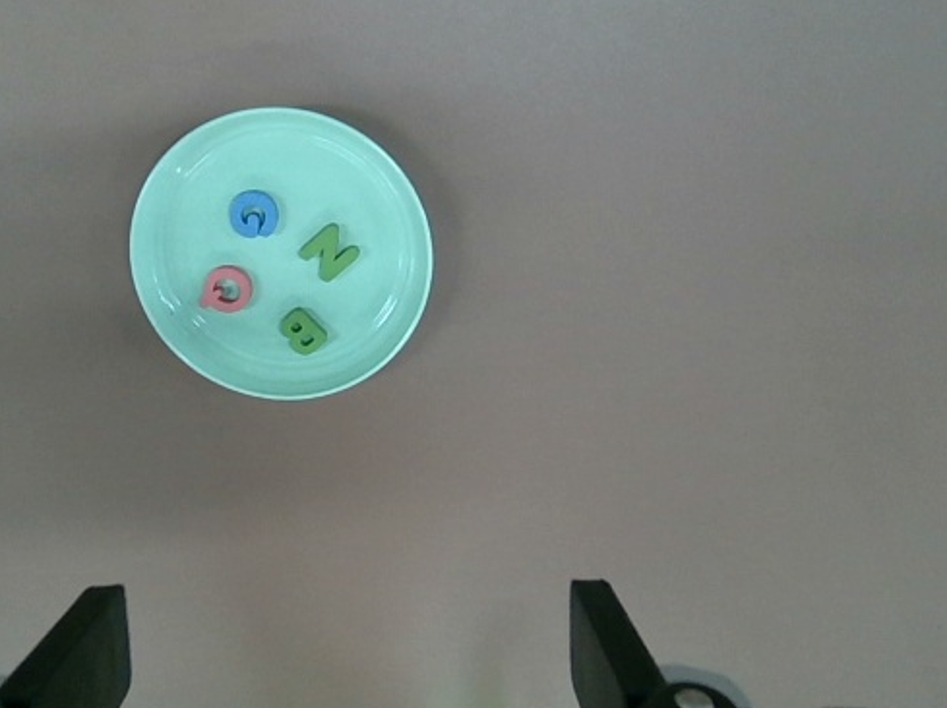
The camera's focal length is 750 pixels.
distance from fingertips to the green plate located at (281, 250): 14.6 inches
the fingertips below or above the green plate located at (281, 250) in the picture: below
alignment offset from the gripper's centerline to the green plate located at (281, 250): left: 2.6 inches, then up: 2.7 inches
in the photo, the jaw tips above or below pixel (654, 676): above
